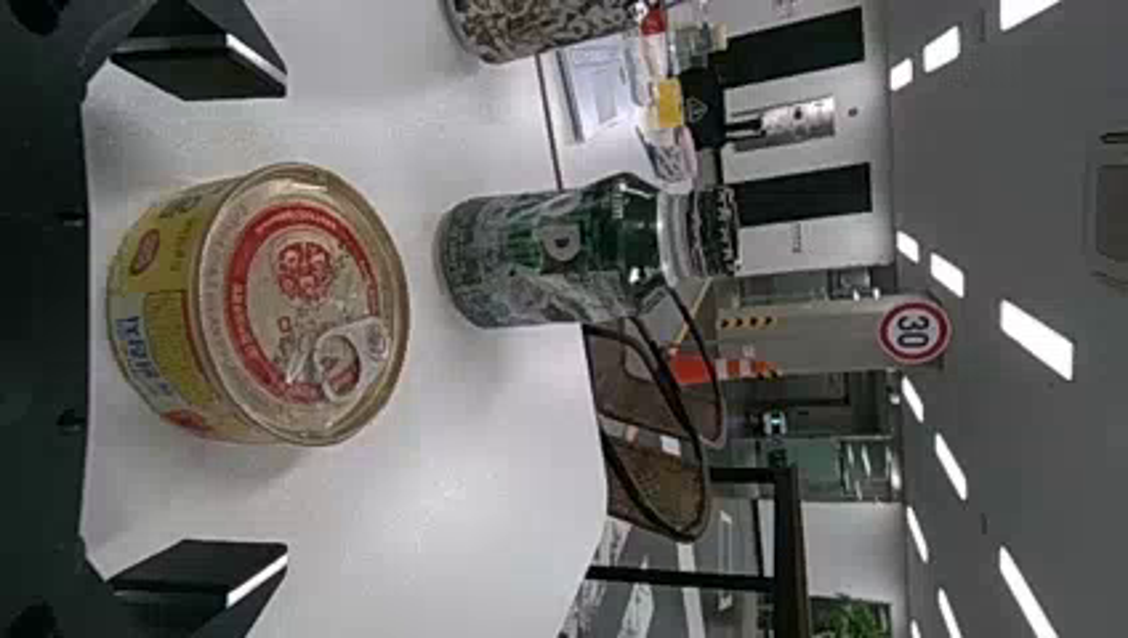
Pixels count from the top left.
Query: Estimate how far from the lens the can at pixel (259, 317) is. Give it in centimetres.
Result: ~14.0 cm.
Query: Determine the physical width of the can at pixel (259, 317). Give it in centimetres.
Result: ~7.9 cm.
